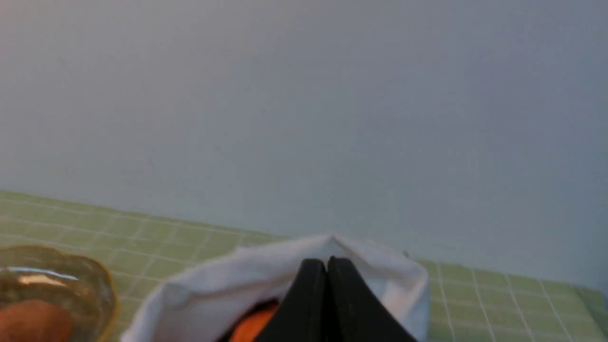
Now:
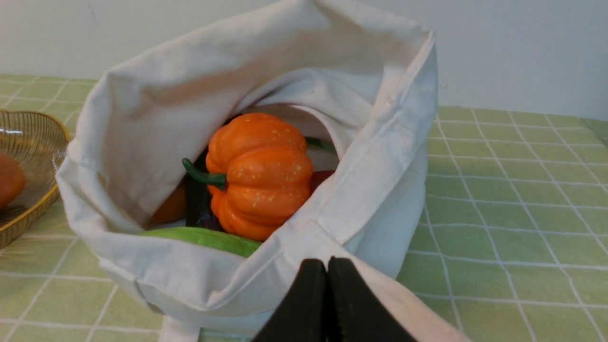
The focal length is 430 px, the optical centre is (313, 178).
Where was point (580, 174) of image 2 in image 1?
out of view
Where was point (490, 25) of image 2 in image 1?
[487, 201]
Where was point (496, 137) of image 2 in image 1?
[492, 303]
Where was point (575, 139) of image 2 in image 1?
[565, 311]
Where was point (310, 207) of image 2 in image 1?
out of view
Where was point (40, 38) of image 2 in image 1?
[98, 179]
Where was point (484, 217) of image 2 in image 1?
out of view
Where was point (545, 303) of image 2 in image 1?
out of view
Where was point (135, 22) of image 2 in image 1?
[181, 175]
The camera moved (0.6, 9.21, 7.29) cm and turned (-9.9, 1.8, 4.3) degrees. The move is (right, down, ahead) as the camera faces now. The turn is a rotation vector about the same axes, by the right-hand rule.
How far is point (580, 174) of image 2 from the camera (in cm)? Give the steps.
Match in image 1: out of view, so can't triangulate
Estimated depth ≈ 43.9 cm
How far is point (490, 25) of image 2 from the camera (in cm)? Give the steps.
Match in image 1: (487, 201)
Lens distortion: small
Without the rotation = (487, 201) rotated by (9.9, -1.8, -4.3) degrees = (471, 114)
Parallax in y = 114 - 25 = 89 px
Pixels from centre = 114 - 178 = -64 px
Depth = (focal length · move down - pixels from centre · move ahead) / parallax = (430 · 9.21 - (-64) · 7.29) / 89 = (3960.3 - (-466.56)) / 89 = 4426.86 / 89 = 49.7 cm
